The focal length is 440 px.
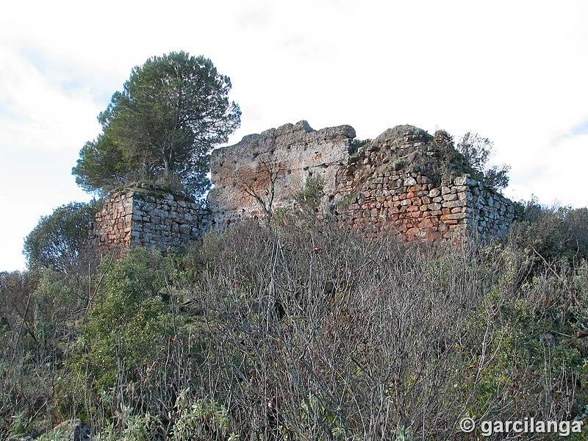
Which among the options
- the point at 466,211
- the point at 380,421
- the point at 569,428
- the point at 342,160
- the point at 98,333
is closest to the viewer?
the point at 380,421

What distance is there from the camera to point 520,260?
5605mm

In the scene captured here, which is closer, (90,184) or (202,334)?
(202,334)

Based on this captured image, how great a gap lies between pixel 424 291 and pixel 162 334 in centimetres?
224

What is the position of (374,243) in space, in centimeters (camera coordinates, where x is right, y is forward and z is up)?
(103, 562, -30)

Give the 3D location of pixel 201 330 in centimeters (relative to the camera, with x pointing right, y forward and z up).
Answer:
(-90, 426, -107)

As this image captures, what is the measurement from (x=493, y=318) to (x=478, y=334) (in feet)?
0.70

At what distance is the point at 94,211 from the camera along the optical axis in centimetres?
1298

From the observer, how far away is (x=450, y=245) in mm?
6238

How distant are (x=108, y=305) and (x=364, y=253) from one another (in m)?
2.49

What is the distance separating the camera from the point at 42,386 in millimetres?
3441

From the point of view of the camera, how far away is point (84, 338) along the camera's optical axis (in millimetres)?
3818

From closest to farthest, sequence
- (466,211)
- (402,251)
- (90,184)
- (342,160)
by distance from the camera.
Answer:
(402,251), (466,211), (342,160), (90,184)

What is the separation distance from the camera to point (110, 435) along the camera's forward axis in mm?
2305

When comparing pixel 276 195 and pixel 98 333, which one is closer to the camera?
pixel 98 333

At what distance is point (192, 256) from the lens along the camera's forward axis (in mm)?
7234

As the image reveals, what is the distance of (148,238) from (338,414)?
8239 millimetres

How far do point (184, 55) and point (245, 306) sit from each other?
13493 mm

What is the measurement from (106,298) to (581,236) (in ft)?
23.9

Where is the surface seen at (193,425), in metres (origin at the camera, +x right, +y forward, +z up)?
(-0.59, 2.57, -1.20)

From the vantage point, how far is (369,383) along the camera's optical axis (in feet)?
7.50

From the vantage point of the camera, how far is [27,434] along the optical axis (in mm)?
3074

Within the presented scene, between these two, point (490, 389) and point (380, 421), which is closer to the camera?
point (380, 421)
